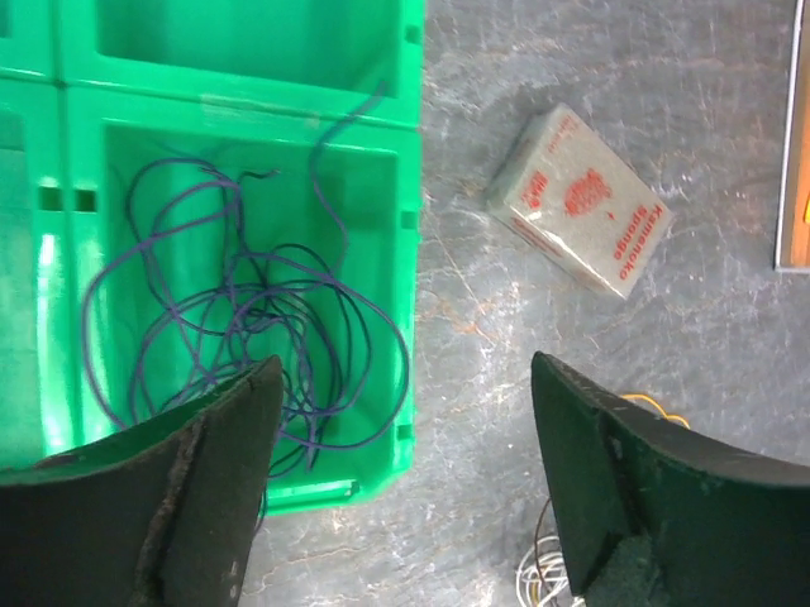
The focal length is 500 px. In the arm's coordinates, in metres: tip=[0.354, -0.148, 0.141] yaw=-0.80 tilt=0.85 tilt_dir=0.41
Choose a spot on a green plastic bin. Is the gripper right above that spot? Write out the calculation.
Green plastic bin: pixel (241, 108)
Going straight down, the gripper lands at: (319, 323)
Offset right in the image ≈ -0.042 m
Offset up in the image ≈ 0.085 m
Image right, in the arm's axes = (cos(yaw), sin(yaw)) = (cos(-0.80), sin(-0.80)) = (0.697, -0.717)
Image up, in the arm's axes = (-sin(yaw), cos(yaw)) = (0.717, 0.697)
Move = offset right × image right + offset up × image up = -0.042 × (0.697, -0.717) + 0.085 × (0.717, 0.697) = (0.032, 0.089) m
Target = tip + move = (0.354, -0.148) + (0.032, 0.089) = (0.386, -0.059) m
Length of the move = √(0.032² + 0.089²) = 0.095 m
Lined up (within 0.02 m)? 0.095 ≥ 0.02, so no
